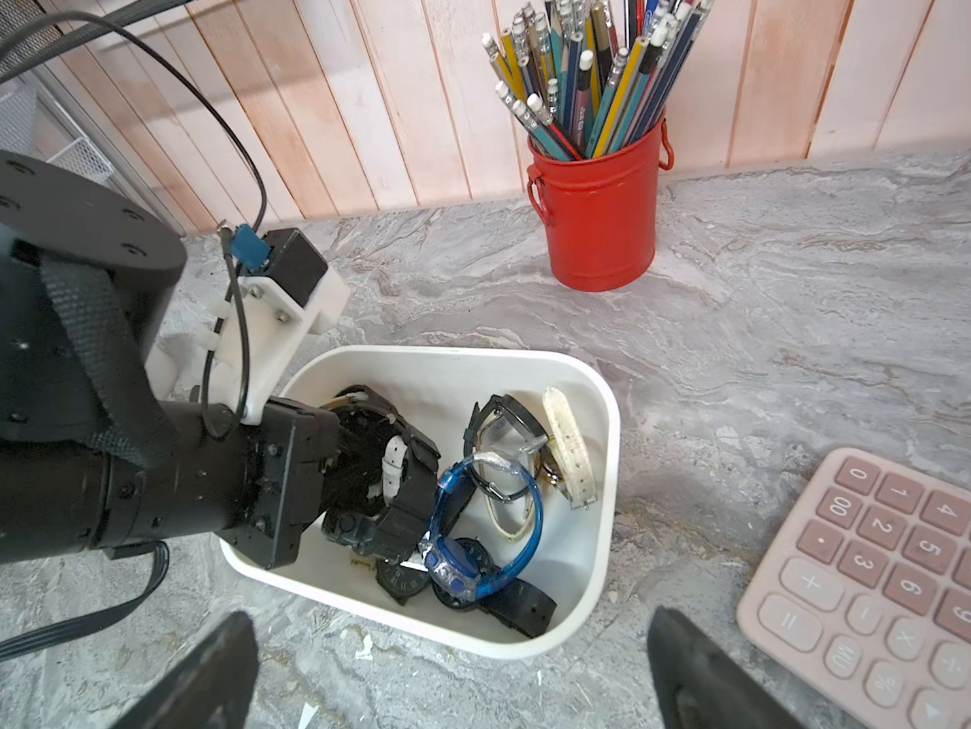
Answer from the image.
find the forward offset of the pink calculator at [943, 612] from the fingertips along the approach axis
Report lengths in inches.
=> The approach-axis offset between the TCP and the pink calculator at [943, 612] is 2.8 in.
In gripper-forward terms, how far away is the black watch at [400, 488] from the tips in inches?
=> Looking down the gripper's axis, the fingertips are behind the black watch at [400, 488] by 5.2 in.
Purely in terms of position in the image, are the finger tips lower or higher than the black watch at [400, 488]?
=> In the image, the finger tips appear lower than the black watch at [400, 488].
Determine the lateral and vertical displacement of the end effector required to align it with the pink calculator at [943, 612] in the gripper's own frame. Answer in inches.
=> The in-plane displacement from the gripper axis to the pink calculator at [943, 612] amounts to 8.4 in right and 3.2 in down.
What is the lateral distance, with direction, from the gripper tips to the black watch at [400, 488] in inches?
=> The sideways correction needed to align the end effector with the black watch at [400, 488] is 1.3 in left.
